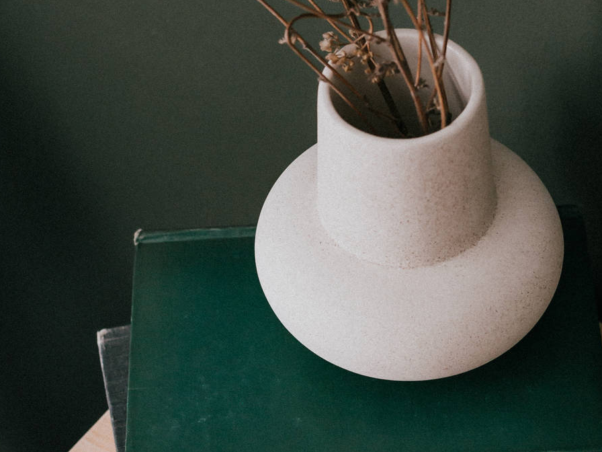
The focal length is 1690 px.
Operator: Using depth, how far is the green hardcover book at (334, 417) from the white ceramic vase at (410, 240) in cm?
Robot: about 9.9 cm
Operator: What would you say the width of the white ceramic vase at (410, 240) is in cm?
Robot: about 12.4 cm
